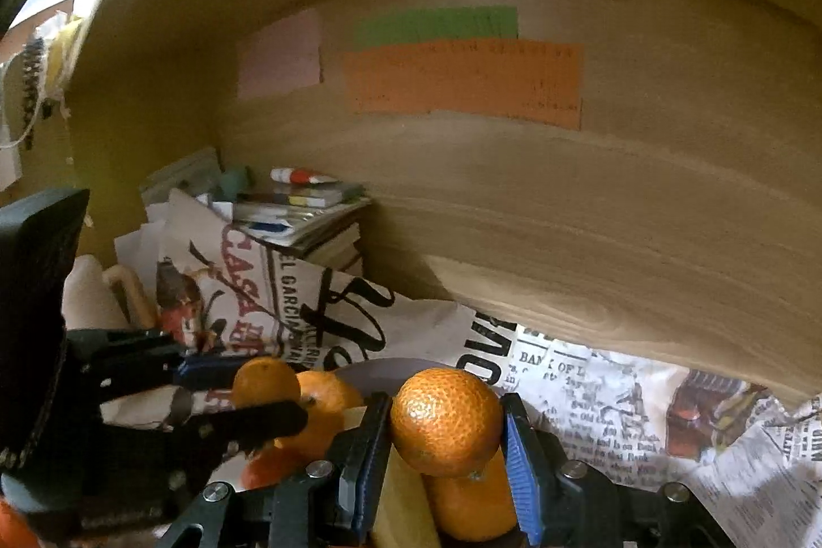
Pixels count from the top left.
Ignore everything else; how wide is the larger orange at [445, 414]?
The estimated width of the larger orange at [445, 414] is 3.3 cm.
